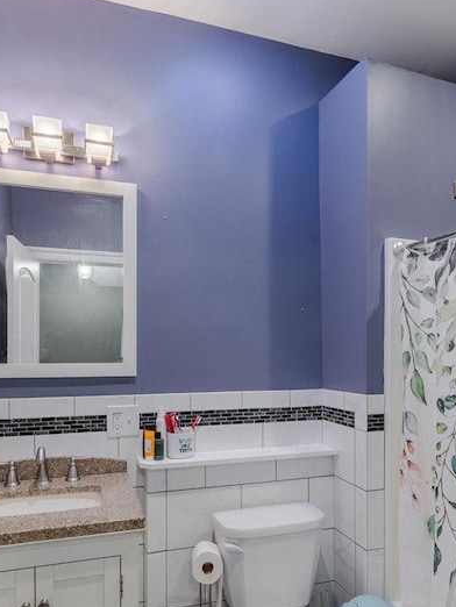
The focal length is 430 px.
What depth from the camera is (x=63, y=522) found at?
1123mm

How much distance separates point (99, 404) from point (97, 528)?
57cm

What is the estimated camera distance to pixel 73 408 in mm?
1599

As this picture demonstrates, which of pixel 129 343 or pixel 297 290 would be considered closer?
pixel 129 343

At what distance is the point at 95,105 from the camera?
5.92ft

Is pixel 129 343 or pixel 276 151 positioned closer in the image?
pixel 129 343

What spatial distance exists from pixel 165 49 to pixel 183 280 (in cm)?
96

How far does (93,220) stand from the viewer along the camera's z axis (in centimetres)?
171

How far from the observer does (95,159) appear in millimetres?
1719

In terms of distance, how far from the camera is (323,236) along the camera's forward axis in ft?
6.62

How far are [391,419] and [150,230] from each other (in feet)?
3.97

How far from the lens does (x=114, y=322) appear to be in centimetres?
168

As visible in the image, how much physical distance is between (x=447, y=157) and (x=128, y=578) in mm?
1974

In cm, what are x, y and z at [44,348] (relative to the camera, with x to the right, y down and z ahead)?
(-68, 17, 159)

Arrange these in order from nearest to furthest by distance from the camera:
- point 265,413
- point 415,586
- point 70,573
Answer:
point 70,573
point 415,586
point 265,413

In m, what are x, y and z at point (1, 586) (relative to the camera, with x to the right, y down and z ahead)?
(-0.60, 0.75, 1.06)

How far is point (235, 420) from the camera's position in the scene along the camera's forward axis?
1788mm

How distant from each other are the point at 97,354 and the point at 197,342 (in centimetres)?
40

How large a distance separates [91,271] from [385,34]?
164 centimetres

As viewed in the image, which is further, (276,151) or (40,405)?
(276,151)

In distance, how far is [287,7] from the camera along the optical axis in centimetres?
188

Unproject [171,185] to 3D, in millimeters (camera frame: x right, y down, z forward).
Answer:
(-233, -472, 1841)

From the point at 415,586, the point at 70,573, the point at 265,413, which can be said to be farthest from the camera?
the point at 265,413
